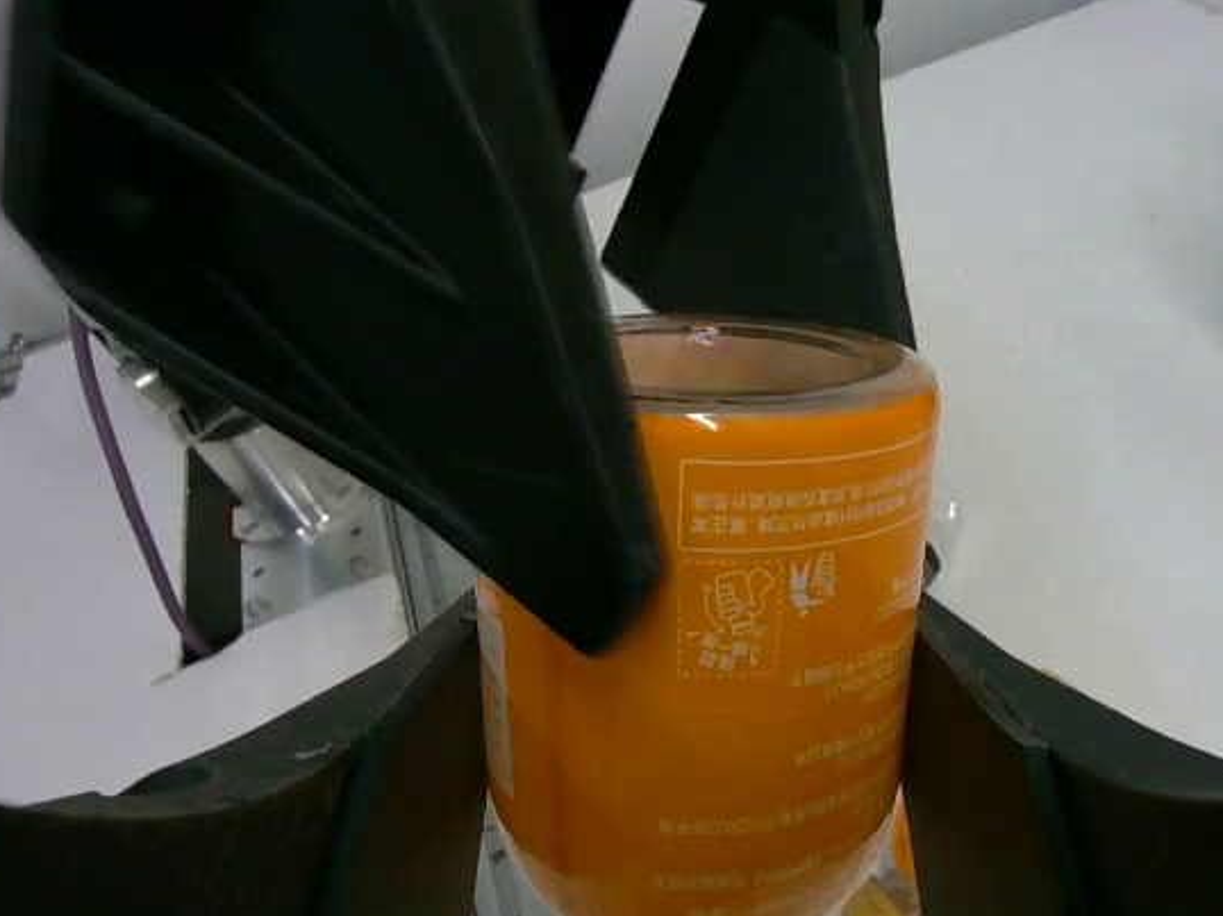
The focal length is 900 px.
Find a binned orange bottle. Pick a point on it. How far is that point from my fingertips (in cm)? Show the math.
Where the fingertips would meet: pixel (694, 615), depth: about 14.9 cm
Binned orange bottle: pixel (692, 785), depth: about 10.7 cm
Forward = object depth - fingertip depth = 10.7 - 14.9 = -4.2 cm
Right of the fingertips: about 0.0 cm
Down from the fingertips: about 1.4 cm
Straight-line distance = sqrt(forward^2 + right^2 + down^2) = sqrt((-4.2)^2 + 0.0^2 + 1.4^2) = 4.4 cm
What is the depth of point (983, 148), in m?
0.705
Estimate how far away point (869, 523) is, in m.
0.104
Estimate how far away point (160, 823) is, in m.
0.056
